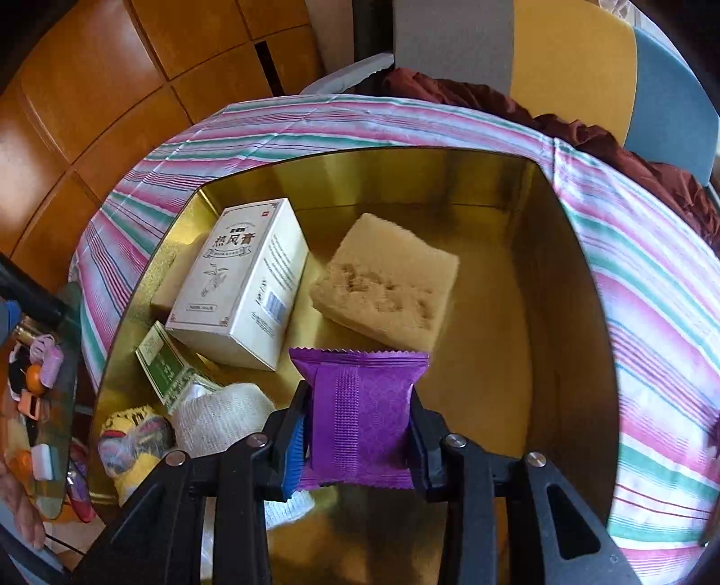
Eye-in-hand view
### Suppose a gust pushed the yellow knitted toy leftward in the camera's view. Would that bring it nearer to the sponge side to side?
No.

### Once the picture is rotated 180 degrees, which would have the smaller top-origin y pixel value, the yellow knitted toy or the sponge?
The yellow knitted toy.

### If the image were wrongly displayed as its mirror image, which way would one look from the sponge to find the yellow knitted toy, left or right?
Right.

